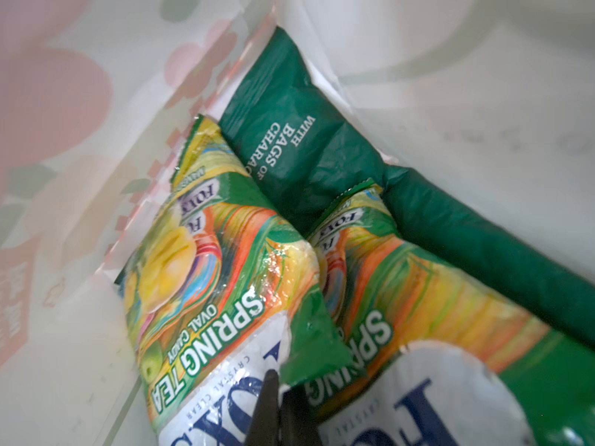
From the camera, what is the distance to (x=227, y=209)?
4.79 inches

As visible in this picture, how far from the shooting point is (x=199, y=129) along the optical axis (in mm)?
136

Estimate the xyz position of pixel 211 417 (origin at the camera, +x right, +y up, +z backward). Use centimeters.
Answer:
(-3.6, -7.6, -9.8)

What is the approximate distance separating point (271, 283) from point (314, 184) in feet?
0.207

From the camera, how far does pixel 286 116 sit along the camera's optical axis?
0.141 metres

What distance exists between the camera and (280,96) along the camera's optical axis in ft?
0.463

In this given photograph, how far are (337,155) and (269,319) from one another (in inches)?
3.63

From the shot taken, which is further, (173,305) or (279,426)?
(173,305)

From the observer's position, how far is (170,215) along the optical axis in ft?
0.450

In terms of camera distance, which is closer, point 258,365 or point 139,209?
point 258,365

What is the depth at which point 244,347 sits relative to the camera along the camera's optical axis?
0.103m

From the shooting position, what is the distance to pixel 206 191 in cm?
12.8

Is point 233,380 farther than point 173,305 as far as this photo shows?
No

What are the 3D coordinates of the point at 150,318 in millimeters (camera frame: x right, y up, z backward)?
(-78, -48, -125)

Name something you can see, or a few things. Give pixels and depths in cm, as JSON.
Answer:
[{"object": "dark green crisp bag", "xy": [296, 127], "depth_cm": 14.2}]

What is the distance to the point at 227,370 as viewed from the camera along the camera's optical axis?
0.335ft

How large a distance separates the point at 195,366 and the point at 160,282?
0.045 meters

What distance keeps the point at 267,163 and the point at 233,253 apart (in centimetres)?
5.4
